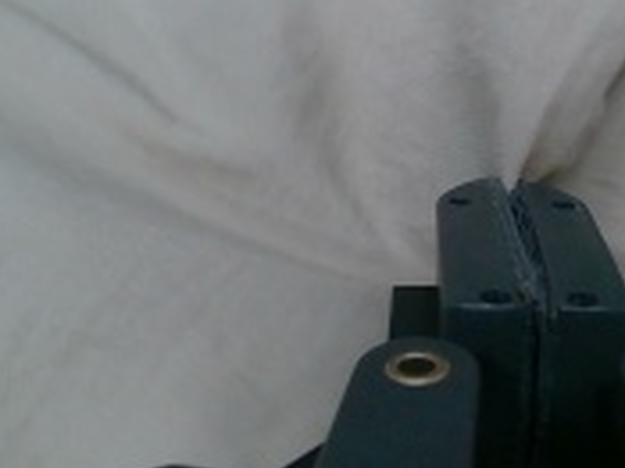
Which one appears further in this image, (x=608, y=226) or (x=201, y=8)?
(x=201, y=8)

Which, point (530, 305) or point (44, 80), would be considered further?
point (44, 80)

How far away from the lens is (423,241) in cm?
11.3

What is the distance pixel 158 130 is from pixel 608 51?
3.06 inches

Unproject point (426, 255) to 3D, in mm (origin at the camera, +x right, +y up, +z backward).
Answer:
(17, -3, -111)

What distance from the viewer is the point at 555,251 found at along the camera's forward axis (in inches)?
3.46

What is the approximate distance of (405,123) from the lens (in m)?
0.13

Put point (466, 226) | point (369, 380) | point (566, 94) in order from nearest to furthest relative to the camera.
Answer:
1. point (369, 380)
2. point (466, 226)
3. point (566, 94)

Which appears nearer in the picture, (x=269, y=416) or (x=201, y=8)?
(x=269, y=416)

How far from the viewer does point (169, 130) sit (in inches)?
5.31

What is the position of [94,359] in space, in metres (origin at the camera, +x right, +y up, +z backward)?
(-0.028, -0.017, -0.109)

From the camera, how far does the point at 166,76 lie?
0.14m

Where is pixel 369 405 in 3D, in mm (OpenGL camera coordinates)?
(5, -15, -70)

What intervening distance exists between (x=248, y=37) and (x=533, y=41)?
52 mm

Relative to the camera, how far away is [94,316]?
114mm

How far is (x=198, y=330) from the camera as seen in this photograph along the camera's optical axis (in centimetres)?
10.9

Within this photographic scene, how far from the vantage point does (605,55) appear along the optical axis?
0.13 m

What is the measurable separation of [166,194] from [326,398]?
0.152 ft

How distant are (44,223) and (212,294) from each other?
1.28 inches

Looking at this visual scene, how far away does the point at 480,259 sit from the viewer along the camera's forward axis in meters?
0.09

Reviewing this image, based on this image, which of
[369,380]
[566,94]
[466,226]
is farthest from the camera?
[566,94]
